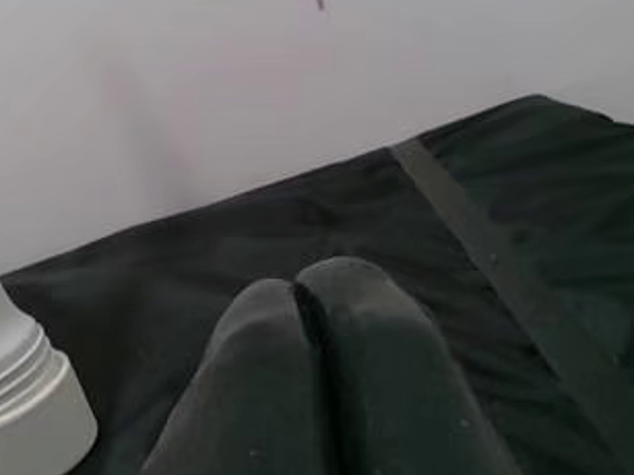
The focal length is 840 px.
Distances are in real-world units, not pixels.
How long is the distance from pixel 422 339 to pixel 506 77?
0.46 metres

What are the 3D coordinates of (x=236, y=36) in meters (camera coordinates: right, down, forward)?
(-0.051, -0.126, 0.519)

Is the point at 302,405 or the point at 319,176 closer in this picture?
the point at 302,405

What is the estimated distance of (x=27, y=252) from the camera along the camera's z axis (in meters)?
0.56

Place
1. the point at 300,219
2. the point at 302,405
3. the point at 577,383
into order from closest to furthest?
1. the point at 302,405
2. the point at 577,383
3. the point at 300,219

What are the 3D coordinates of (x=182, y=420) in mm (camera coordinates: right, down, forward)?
(-12, 16, 71)

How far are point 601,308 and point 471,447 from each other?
0.769 ft

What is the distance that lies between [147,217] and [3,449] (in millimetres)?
294

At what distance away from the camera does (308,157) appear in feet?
1.77

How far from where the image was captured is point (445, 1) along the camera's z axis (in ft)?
1.64

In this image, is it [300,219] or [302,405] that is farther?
[300,219]

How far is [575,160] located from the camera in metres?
0.41

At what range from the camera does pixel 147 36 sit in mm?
519

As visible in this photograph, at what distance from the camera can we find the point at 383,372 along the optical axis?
0.07 meters

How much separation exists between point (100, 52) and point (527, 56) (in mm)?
263

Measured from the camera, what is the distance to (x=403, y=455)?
2.42 inches

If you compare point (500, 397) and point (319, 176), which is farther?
point (319, 176)

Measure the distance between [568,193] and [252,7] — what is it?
0.24 metres

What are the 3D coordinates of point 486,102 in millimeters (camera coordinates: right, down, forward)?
(101, -82, 515)

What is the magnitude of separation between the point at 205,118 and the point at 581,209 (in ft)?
0.85

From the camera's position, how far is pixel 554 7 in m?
0.49

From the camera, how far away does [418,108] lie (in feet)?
1.71

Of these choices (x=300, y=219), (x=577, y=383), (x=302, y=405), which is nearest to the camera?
(x=302, y=405)
